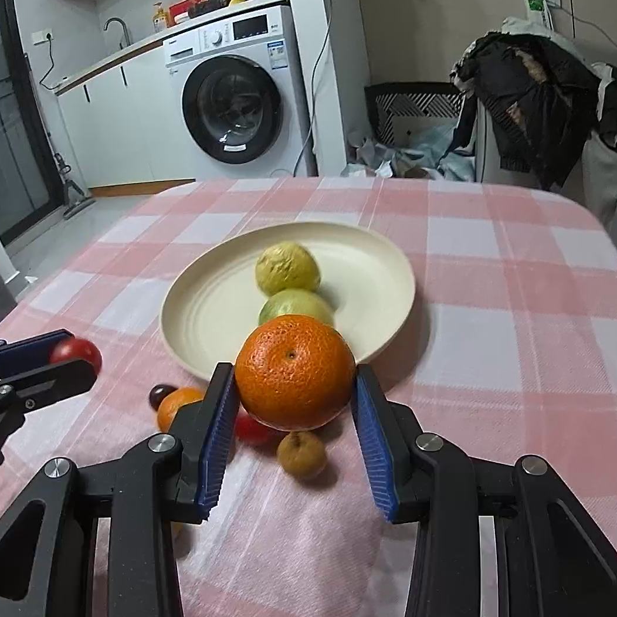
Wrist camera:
Q: How wide should I open the fingers to get around the big orange seen at (294, 367)?
A: 3.6 cm
Q: closest to cam between the plate and the washing machine?
A: the plate
Q: How far away from the viewer does the big orange seen at (294, 367) sit?
A: 9.9 cm
Q: Straight-line distance, the big orange seen at (294, 367) to the washing machine seen at (213, 54)?
A: 158.5 cm
